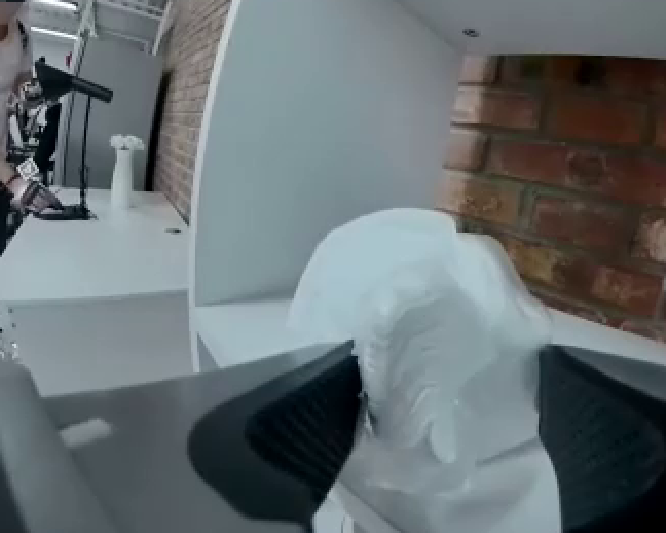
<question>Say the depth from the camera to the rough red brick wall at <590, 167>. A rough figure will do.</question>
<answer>23 centimetres</answer>
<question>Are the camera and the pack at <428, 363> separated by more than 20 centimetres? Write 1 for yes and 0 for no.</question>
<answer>0</answer>
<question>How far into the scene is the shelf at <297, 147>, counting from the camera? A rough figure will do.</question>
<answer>19 centimetres</answer>
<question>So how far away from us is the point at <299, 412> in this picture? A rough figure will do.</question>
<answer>8 centimetres</answer>
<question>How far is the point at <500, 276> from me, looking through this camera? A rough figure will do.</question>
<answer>9 centimetres</answer>
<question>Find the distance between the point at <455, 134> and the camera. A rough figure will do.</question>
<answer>36 centimetres</answer>
